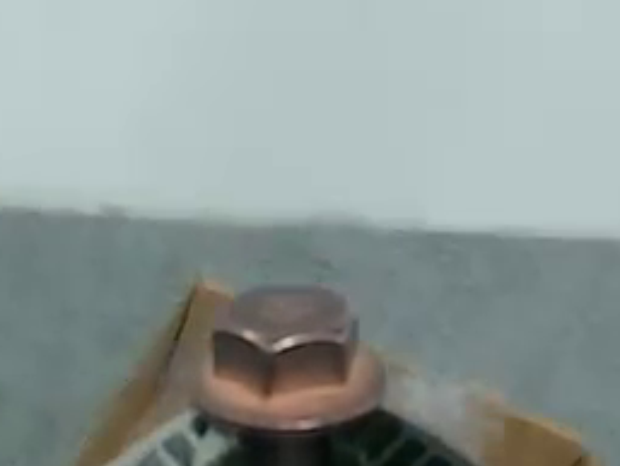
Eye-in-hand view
[request] How far off is the spot at [302, 336] from whoever took this picture? Measure in m. Return JSON.
[reply] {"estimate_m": 0.116}
[request] How far off is the hex-headed copper bolt seen at [293, 375] from whoever took this picture? Measure in m. Return JSON.
[reply] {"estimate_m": 0.117}
[request] How far off is the spot at [13, 97] from whoever took this picture? Measure in m. Return JSON.
[reply] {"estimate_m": 0.559}
[request] How far off is the spot at [37, 6] from whoever took this picture? Measure in m. Return JSON.
[reply] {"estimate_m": 0.539}
[request] How far off is the spot at [240, 409] from whoever took this picture? Measure in m. Return JSON.
[reply] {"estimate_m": 0.116}
[request] How far off is the spot at [348, 418] from whoever took this picture? Measure in m. Return JSON.
[reply] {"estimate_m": 0.115}
[request] Guess how far the spot at [252, 346] is from the lens. Measure in m. Return JSON.
[reply] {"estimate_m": 0.116}
[request] distance the hex-headed copper bolt seen at [293, 375] and the spot at [302, 336]
Measure in m. Return JSON.
[reply] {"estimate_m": 0.004}
